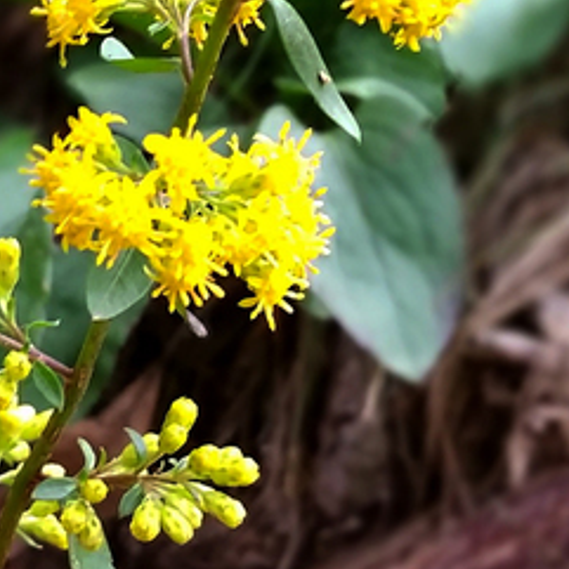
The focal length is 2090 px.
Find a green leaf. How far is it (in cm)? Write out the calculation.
Position in the image: (393, 242)
Endpoints: (381, 105), (402, 378)
Size in the image = √((402 − 381)² + (378 − 105)²) = 274 px
Real size ≈ 8.3 cm
Depth = focal length × real size / size in the image = 2090 × 8.3 / 274 = 63.3 cm
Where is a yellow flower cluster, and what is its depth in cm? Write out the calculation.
Position in the image: (190, 208)
Endpoints: (34, 171), (326, 244)
Size in the image = √((326 − 34)² + (244 − 171)²) = 301 px
Real size ≈ 6.0 cm
Depth = focal length × real size / size in the image = 2090 × 6.0 / 301 = 41.7 cm
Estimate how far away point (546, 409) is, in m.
0.72
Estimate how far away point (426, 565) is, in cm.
68.6
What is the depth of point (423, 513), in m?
0.68
